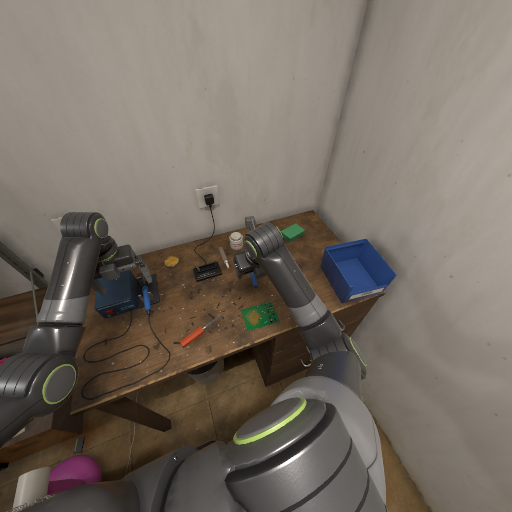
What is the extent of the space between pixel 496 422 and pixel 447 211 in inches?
23.18

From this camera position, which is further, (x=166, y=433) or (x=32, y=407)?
(x=166, y=433)

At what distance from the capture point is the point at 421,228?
0.69 meters

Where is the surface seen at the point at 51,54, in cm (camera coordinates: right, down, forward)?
(-44.3, -43.7, 51.1)

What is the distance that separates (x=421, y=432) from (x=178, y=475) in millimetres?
1178

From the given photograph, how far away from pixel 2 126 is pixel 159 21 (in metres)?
0.45

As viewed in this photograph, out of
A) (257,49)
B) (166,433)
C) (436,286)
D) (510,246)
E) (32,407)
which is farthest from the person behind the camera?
(166,433)

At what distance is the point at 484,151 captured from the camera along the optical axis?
1.652 feet

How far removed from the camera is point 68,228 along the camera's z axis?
1.532 feet

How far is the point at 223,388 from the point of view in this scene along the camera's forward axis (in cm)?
132.3

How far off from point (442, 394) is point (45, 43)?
142.5 centimetres

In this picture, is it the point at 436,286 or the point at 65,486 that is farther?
the point at 65,486

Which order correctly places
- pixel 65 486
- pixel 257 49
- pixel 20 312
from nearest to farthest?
pixel 257 49 < pixel 20 312 < pixel 65 486

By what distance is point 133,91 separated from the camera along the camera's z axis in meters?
0.60

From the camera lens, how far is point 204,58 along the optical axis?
0.61m

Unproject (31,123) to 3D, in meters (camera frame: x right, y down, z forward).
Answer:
(-0.549, -0.324, 0.576)

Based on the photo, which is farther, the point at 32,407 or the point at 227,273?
the point at 227,273

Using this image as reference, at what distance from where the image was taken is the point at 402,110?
644 mm

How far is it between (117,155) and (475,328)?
110.3 cm

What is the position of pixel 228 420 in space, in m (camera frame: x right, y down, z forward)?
(-0.143, 0.855, 1.225)

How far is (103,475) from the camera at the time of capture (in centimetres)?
108.7

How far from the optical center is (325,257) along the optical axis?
858 millimetres

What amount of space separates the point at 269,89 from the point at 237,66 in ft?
0.38
